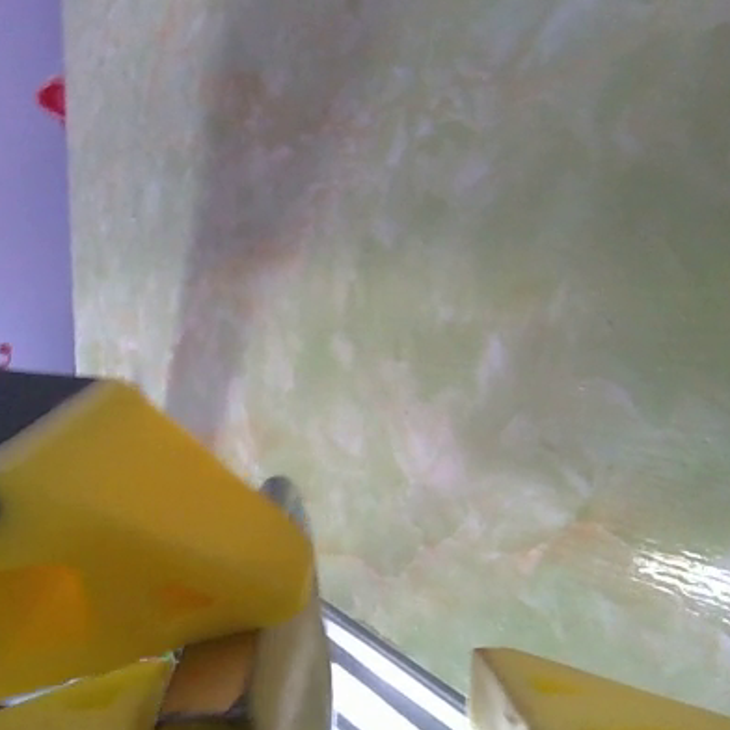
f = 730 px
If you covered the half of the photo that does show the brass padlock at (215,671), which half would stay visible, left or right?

right

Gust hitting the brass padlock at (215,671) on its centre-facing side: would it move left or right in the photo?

left

